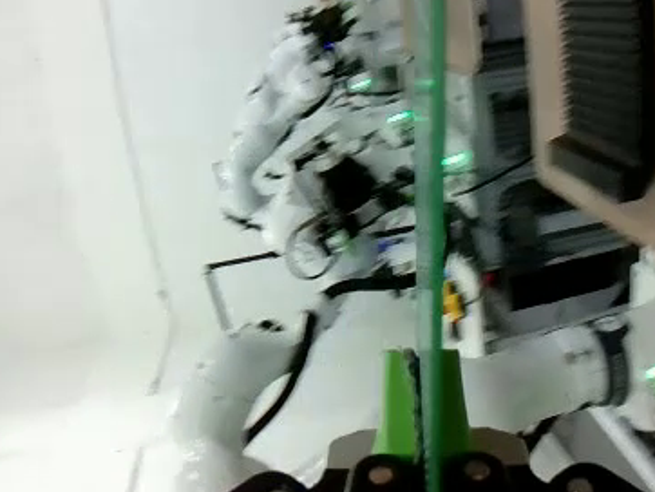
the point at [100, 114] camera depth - 483.2 cm
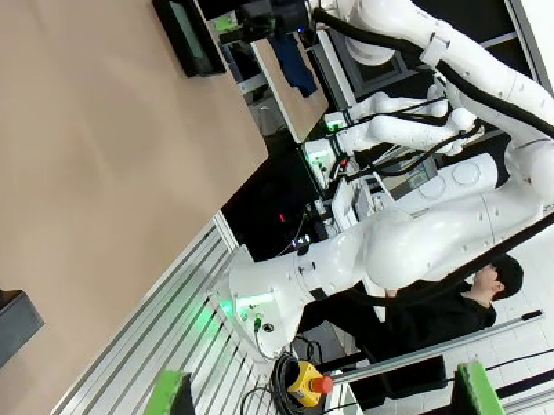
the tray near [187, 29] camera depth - 89.4 cm
